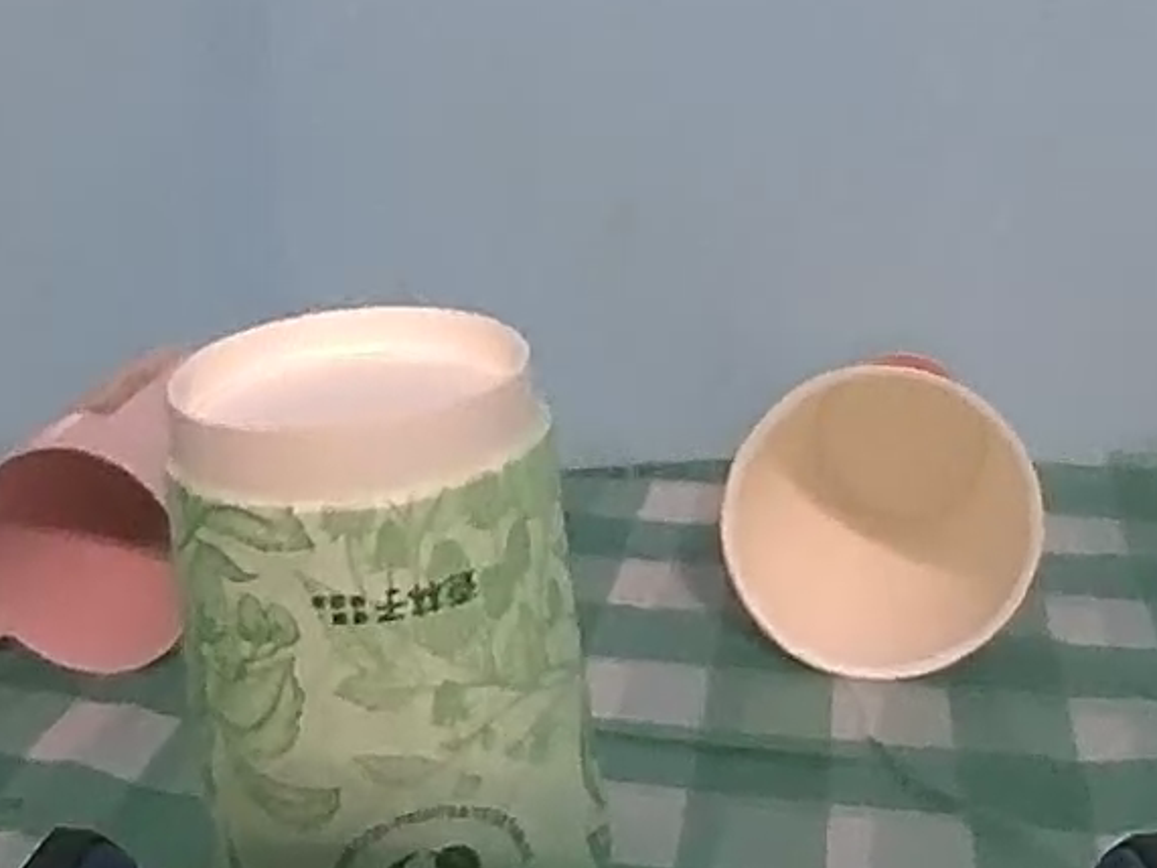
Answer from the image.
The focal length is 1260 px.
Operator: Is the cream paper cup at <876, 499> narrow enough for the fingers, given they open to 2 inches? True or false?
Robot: false
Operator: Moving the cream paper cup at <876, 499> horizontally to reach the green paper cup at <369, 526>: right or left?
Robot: left
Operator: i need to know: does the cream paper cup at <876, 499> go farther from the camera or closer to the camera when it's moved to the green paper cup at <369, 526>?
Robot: closer
